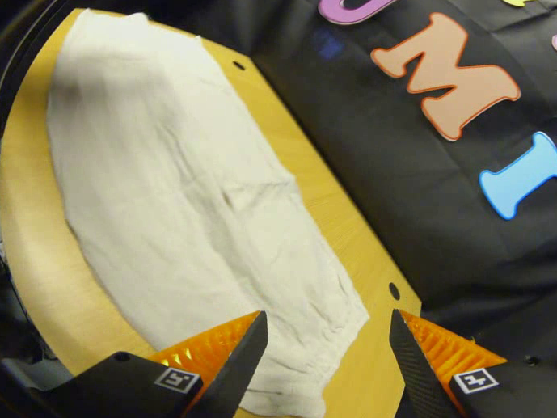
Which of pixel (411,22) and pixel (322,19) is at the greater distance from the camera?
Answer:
pixel (322,19)
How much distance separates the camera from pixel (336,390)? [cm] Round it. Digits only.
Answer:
25
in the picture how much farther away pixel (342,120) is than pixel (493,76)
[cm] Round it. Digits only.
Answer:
32
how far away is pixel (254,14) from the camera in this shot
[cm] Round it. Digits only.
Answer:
74
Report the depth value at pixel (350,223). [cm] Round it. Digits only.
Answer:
67
